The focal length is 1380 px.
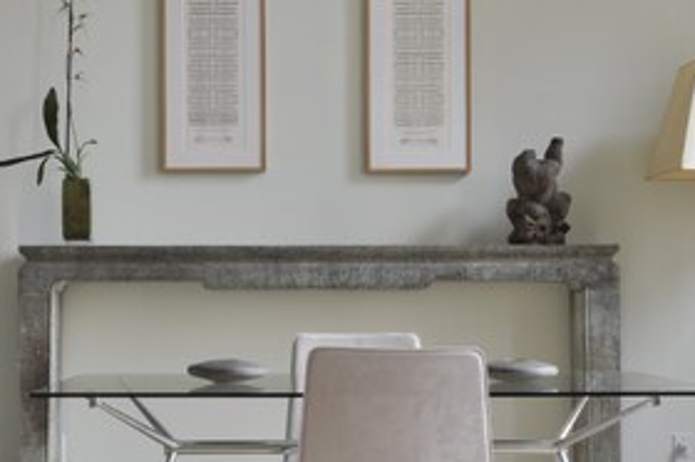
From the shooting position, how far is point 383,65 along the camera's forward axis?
4964mm

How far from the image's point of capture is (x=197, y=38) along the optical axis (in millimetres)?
4929

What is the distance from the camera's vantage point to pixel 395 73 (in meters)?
4.97

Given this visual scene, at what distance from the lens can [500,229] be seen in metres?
4.96

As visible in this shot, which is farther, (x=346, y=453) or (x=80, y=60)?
(x=80, y=60)

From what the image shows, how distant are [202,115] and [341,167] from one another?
53cm

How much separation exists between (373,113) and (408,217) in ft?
1.28

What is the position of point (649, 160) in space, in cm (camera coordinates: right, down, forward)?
(106, -25, 501)

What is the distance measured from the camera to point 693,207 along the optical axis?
501 cm

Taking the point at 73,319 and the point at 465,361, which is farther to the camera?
the point at 73,319

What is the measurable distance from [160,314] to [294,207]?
0.61 meters

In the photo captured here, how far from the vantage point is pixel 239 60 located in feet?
16.2

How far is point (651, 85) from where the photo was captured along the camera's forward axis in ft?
16.5

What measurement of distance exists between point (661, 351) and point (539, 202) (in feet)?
2.41

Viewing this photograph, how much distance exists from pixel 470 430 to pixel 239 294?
7.41 ft

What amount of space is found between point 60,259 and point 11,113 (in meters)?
0.64

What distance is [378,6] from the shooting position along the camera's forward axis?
4972 mm

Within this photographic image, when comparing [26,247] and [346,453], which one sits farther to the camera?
[26,247]

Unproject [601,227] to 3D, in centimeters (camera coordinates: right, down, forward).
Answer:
(90, -1, 499)

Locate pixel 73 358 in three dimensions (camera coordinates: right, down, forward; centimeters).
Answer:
(-98, 46, 487)

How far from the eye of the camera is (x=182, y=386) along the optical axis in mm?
3231
